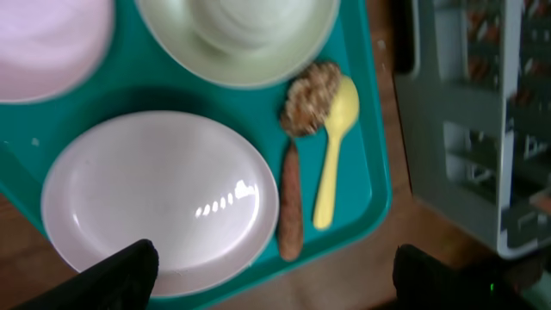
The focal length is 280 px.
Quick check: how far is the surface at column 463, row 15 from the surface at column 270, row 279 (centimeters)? ~30.8 centimeters
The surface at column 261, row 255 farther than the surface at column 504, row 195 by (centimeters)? 10.0 centimeters behind.
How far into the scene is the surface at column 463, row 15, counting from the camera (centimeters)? Around 17.7 centimeters.
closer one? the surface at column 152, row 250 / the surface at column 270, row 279 That would be the surface at column 152, row 250.
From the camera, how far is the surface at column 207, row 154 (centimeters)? Maybe 23.9 centimeters.
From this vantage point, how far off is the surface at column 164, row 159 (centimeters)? It's about 23.3 centimeters away.
